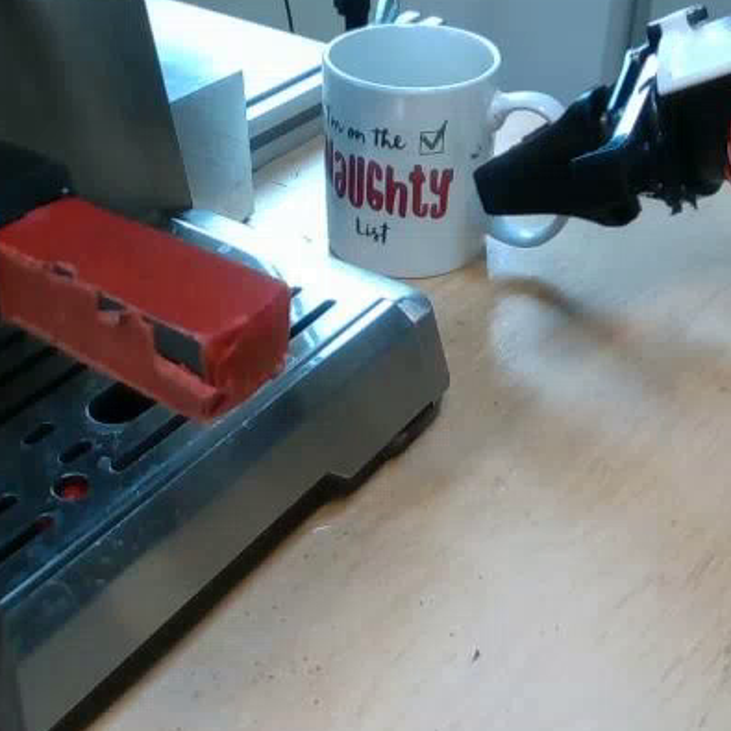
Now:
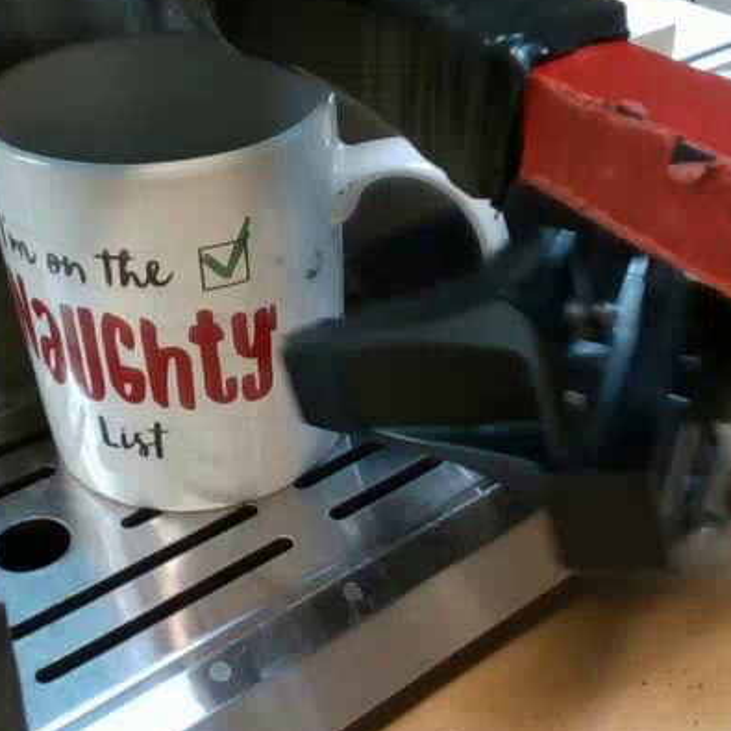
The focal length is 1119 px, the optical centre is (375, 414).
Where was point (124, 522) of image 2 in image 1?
out of view
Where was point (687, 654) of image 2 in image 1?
[306, 643]
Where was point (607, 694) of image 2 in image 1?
[240, 694]
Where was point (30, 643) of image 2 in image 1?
out of view
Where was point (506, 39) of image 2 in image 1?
out of view
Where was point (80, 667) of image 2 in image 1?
out of view
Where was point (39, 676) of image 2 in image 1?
out of view
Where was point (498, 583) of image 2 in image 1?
[124, 621]
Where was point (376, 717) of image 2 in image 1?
out of view
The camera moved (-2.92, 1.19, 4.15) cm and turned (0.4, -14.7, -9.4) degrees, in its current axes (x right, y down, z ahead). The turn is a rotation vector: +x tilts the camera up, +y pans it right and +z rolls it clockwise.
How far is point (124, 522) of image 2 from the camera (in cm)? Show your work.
Same point in image 1: out of view, so can't triangulate
Estimated depth ≈ 28.2 cm
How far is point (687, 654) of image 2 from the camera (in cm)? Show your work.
Same point in image 1: (306, 643)
Lens distortion: small
Without the rotation = (306, 643) rotated by (-0.4, 14.7, 9.4) degrees = (557, 663)
Shift in x = 557 - 687 = -130 px
Pixels from centre = 557 - 375 = 182 px
Depth = (focal length · move right - pixels from centre · move ahead) / shift = (1119 · (-2.92) - 182 · 4.15) / (-130) = (-3267.48 - 755.3) / (-130) = -4022.78 / (-130) = 30.9 cm
